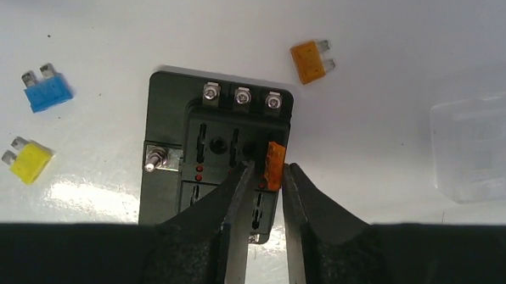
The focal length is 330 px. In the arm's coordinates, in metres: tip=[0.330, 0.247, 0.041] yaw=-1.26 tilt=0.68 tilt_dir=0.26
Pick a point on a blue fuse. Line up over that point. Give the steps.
Blue fuse: pixel (47, 92)
Going straight down, the gripper lands at: (261, 167)
Gap right in the image ≈ -0.103 m
Gap up in the image ≈ 0.033 m
Image right, in the arm's axes = (cos(yaw), sin(yaw)) = (cos(-1.26), sin(-1.26)) = (0.306, -0.952)
Image up, in the arm's axes = (-sin(yaw), cos(yaw)) = (0.952, 0.306)
Move = gap right × image right + gap up × image up = -0.103 × (0.306, -0.952) + 0.033 × (0.952, 0.306) = (0.000, 0.108) m
New position = tip + move = (0.330, 0.247) + (0.000, 0.108) = (0.330, 0.355) m
Length of the move = √(0.000² + 0.108²) = 0.108 m
Lined up before moving (within 0.02 m)? 0.108 ≥ 0.02, so no
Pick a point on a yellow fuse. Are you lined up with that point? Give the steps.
Yellow fuse: pixel (27, 165)
Going straight down, the gripper lands at: (261, 167)
Gap right in the image ≈ -0.119 m
Gap up in the image ≈ -0.003 m
Image right, in the arm's axes = (cos(yaw), sin(yaw)) = (cos(-1.26), sin(-1.26)) = (0.306, -0.952)
Image up, in the arm's axes = (-sin(yaw), cos(yaw)) = (0.952, 0.306)
Move = gap right × image right + gap up × image up = -0.119 × (0.306, -0.952) + (-0.003) × (0.952, 0.306) = (-0.039, 0.112) m
New position = tip + move = (0.330, 0.247) + (-0.039, 0.112) = (0.291, 0.359) m
Length of the move = √((-0.039)² + 0.112²) = 0.119 m
Lined up (within 0.02 m)? 0.119 ≥ 0.02, so no
